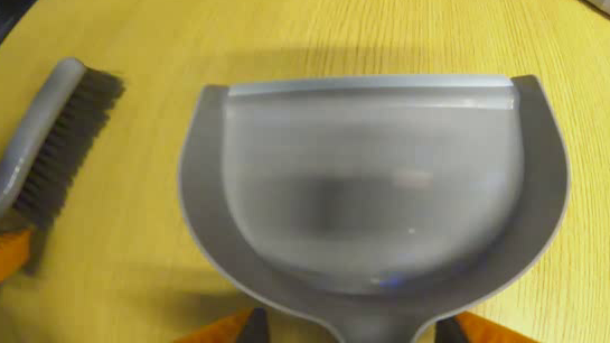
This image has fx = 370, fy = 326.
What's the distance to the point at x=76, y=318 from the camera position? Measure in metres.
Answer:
0.207 m
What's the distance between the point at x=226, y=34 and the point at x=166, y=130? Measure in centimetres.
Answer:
10.8 cm
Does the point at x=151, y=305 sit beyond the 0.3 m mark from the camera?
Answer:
no
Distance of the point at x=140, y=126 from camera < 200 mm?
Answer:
no
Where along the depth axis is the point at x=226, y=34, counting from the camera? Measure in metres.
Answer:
0.281 m
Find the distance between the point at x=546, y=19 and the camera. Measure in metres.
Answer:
0.233 m
